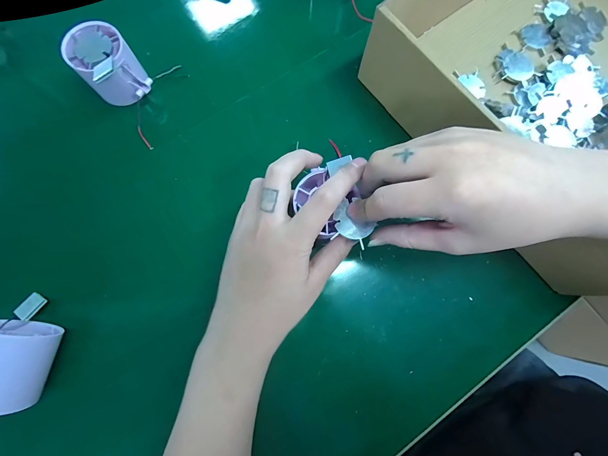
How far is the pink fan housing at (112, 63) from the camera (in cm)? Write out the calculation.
Endpoints: (72, 27), (142, 98)
Real size ≈ 10.0 cm
Size in pixels = √((142 - 72)² + (98 - 27)²) = 100 px
Focal length ≈ 290 px
Distance from the camera = focal length × real size / size in pixels = 290 × 10.0 / 100 = 29.0 cm
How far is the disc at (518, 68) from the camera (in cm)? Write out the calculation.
Endpoints: (494, 66), (535, 66)
Real size ≈ 4.3 cm
Size in pixels = 535 - 494 = 41 px
Distance from the camera = focal length × real size / size in pixels = 290 × 4.3 / 41 = 30.4 cm
